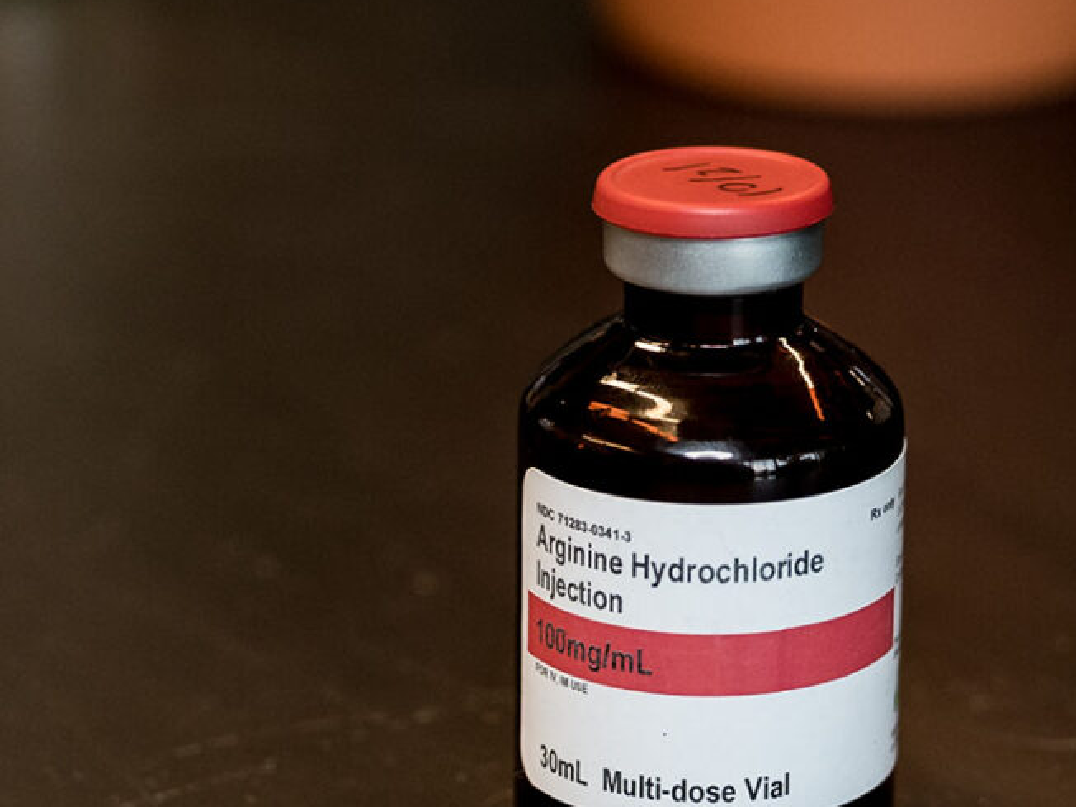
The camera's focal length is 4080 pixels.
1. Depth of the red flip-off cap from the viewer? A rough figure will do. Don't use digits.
thirty-eight centimetres
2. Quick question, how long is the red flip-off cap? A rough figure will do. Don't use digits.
two centimetres
